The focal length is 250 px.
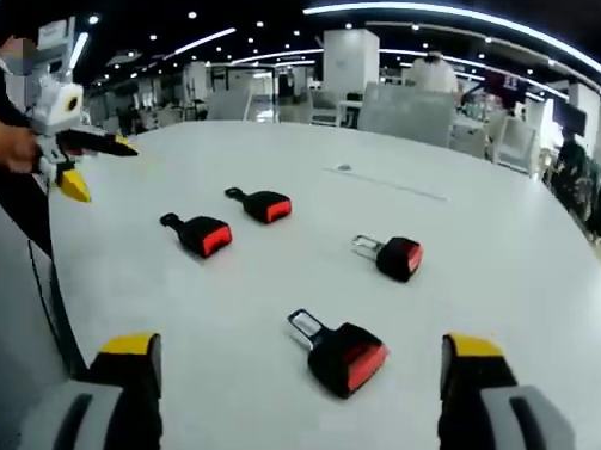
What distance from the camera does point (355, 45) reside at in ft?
13.577

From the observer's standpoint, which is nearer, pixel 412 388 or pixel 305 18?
pixel 412 388

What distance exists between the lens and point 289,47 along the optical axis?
18.126 ft

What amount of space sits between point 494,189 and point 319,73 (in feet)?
20.295

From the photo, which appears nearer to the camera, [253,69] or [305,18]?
[305,18]

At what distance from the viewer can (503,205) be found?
0.462 meters

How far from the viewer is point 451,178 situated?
59.6 cm

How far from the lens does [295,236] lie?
1.118ft

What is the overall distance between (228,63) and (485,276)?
7.516 m

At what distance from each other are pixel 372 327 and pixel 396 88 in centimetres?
116.5

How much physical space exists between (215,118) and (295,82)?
4.966 metres

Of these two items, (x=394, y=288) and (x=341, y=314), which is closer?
(x=341, y=314)

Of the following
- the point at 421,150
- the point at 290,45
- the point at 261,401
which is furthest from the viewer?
the point at 290,45

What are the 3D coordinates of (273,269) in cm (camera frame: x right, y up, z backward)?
(-3.1, -5.0, -28.2)

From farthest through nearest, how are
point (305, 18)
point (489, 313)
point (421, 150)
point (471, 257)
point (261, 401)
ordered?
1. point (305, 18)
2. point (421, 150)
3. point (471, 257)
4. point (489, 313)
5. point (261, 401)

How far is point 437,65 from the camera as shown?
6.202 ft

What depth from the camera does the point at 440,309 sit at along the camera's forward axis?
22.5cm

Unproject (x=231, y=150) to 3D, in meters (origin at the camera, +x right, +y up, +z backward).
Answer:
(-0.218, 0.235, -0.752)

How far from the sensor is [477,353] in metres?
0.072

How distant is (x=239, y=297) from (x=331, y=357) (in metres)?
0.119

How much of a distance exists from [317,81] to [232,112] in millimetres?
4922

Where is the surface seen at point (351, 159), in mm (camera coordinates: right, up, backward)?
(145, 184, -679)

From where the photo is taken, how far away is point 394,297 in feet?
0.799
